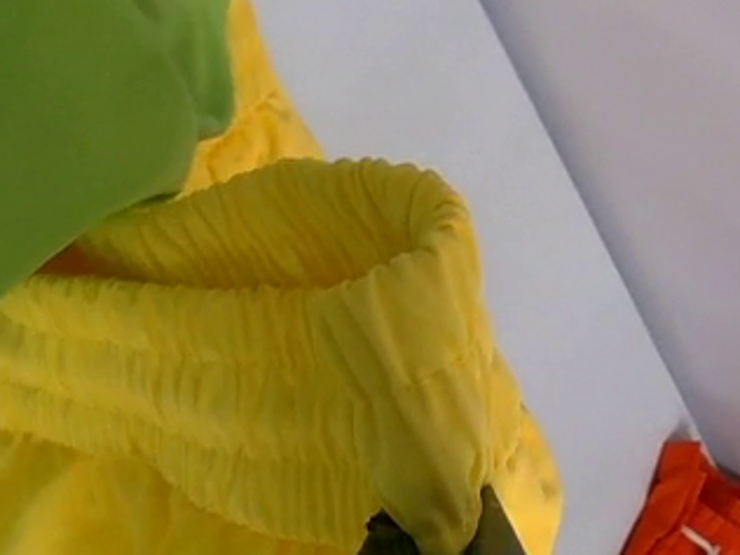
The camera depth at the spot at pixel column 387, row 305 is 13 centimetres.
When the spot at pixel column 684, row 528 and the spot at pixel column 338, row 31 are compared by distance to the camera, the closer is the spot at pixel column 338, row 31.
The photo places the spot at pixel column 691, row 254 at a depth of 53 centimetres.
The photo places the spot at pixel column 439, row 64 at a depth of 44 centimetres.
